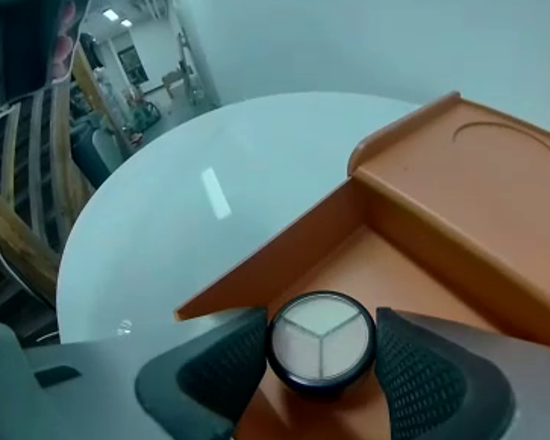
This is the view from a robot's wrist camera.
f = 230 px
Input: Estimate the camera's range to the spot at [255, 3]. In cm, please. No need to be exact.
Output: 65 cm.
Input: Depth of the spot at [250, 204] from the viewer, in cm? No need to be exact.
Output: 25 cm.
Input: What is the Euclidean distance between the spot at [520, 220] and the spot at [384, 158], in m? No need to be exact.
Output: 0.08 m.
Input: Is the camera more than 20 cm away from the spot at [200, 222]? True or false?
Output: True.
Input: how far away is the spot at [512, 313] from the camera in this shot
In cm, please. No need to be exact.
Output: 8 cm.
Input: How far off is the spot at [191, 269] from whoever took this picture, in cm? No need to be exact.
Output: 21 cm.
